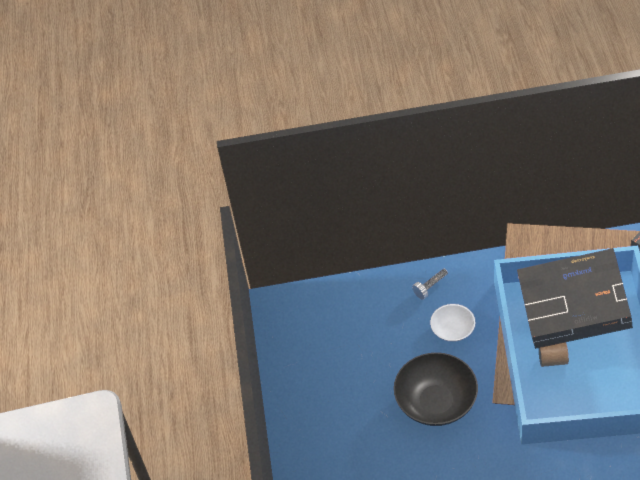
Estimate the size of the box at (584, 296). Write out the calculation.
True span ~ 19.3 cm
Edge pixels: (526, 309), (623, 288)
Span in pixels = sqrt((623 - 526)**2 + (309 - 288)**2) = 99 px
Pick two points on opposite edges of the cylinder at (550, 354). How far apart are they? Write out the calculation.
True span ~ 5.8 cm
Edge pixels: (539, 356), (567, 353)
Span in pixels = sqrt((567 - 539)**2 + (356 - 353)**2) = 28 px
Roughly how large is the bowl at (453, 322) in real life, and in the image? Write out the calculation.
True span ~ 8.9 cm
Edge pixels: (431, 322), (474, 322)
Span in pixels = 474 - 431 = 43 px
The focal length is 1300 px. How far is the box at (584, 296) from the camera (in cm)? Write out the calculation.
Depth = focal length * true span / span in pixels = 1300 * 19.3 / 99 = 253.4 cm
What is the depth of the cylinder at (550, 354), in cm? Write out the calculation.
Depth = focal length * true span / span in pixels = 1300 * 5.8 / 28 = 269.3 cm
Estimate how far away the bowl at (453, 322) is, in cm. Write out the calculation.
Depth = focal length * true span / span in pixels = 1300 * 8.9 / 43 = 269.1 cm
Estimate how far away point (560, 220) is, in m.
3.28
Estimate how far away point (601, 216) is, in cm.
329.3
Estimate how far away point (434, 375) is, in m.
2.65
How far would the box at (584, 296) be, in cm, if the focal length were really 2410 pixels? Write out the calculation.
Depth = focal length * true span / span in pixels = 2410 * 19.3 / 99 = 469.8 cm
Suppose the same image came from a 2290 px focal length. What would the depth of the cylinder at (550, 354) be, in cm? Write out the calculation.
Depth = focal length * true span / span in pixels = 2290 * 5.8 / 28 = 474.4 cm
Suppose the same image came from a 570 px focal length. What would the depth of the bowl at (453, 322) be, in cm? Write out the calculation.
Depth = focal length * true span / span in pixels = 570 * 8.9 / 43 = 118.0 cm
